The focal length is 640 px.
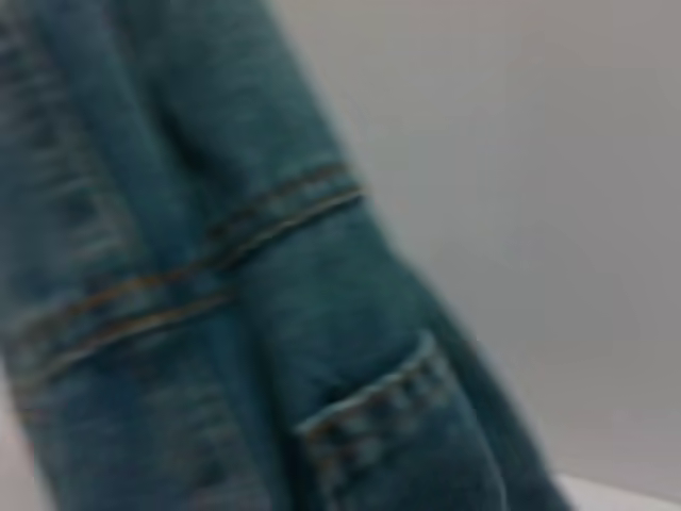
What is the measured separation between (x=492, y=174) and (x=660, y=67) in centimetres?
8.3

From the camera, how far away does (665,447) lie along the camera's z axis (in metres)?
0.324

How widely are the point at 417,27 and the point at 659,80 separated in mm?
107

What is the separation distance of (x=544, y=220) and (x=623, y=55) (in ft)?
0.263

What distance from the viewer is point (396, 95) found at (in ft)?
1.047

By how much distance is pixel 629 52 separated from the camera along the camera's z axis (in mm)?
266

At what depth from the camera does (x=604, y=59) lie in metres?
0.271

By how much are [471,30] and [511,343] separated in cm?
16.0

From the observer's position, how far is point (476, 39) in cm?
29.1

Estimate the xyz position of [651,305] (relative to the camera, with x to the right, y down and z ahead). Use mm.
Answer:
(141, 22, 302)

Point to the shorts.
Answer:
(214,320)

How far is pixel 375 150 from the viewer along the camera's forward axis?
0.336 metres

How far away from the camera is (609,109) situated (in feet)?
0.914

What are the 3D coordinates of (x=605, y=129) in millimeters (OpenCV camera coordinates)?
(112, -56, 282)

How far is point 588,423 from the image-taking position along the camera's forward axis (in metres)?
0.338
